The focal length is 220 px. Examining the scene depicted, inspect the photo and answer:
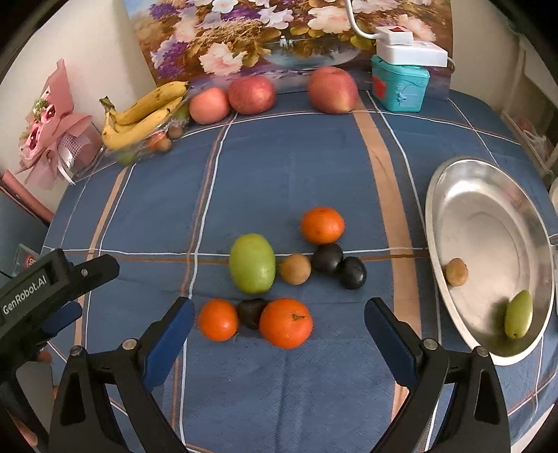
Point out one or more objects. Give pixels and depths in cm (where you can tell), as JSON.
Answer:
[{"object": "teal box", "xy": [399, 87], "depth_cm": 21.5}, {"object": "pink bouquet", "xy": [52, 136]}, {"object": "small green fruit", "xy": [518, 313]}, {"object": "brown fruit", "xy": [456, 272], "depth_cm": 14.0}, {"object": "flower painting", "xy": [279, 31]}, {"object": "metal plate", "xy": [488, 216]}]

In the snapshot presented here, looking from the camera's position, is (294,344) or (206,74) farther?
(206,74)

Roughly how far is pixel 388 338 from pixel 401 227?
5.48 inches

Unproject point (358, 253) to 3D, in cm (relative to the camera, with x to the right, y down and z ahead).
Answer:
(7.3, 1.3, 18.3)

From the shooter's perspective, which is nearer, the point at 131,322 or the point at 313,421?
the point at 313,421

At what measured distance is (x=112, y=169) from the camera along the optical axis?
355 mm

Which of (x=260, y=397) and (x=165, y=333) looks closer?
(x=165, y=333)

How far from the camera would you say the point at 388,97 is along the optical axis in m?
0.245

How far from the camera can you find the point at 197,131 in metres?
0.318

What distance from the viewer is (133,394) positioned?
0.129 ft

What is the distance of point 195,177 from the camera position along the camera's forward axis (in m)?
0.266

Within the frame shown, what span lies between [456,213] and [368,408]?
8.43 inches

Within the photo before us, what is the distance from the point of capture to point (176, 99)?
0.293m

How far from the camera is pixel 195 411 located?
0.143 m

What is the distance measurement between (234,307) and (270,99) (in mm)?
302

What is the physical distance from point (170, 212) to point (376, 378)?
0.290 metres

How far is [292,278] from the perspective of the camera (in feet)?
0.562

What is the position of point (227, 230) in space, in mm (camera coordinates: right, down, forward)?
(-53, -9, 220)
